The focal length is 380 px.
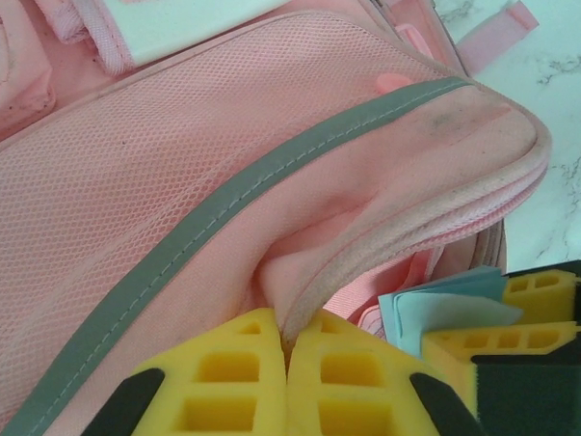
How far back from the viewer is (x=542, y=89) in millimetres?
302

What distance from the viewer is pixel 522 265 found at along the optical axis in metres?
0.28

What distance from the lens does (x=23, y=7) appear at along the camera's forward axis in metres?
0.14

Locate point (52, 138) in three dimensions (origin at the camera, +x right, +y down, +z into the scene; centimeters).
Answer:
(-8.8, -2.9, 13.5)

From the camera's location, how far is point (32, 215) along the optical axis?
0.410ft

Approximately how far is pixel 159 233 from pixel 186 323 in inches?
1.25

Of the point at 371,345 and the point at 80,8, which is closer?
the point at 371,345

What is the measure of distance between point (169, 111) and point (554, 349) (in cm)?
16.2

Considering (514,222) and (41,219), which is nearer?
(41,219)

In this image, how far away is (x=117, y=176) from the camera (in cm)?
13.1

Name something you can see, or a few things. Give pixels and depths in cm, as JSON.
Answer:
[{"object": "bag", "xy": [149, 149], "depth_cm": 13.5}, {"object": "paper", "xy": [438, 308], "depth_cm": 16.9}, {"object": "grey strip", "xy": [217, 211], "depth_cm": 11.6}]

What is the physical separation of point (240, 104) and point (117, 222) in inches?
2.53

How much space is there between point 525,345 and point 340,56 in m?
0.14

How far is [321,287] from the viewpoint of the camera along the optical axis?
8.1cm

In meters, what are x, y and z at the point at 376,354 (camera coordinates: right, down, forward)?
(0.016, 0.025, 0.070)

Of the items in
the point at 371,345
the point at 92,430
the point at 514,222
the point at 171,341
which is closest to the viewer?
the point at 92,430

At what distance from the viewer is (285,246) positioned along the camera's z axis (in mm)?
118

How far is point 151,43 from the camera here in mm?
151
